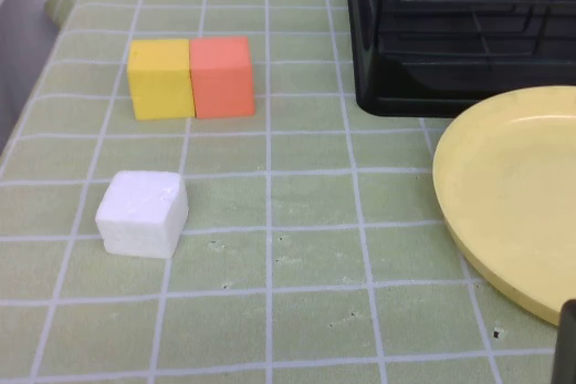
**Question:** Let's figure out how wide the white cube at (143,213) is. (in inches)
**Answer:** The real-world width of the white cube at (143,213) is close to 1.7 in.

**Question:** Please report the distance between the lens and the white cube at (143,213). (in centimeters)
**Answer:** The white cube at (143,213) sits 32.2 cm from the camera.

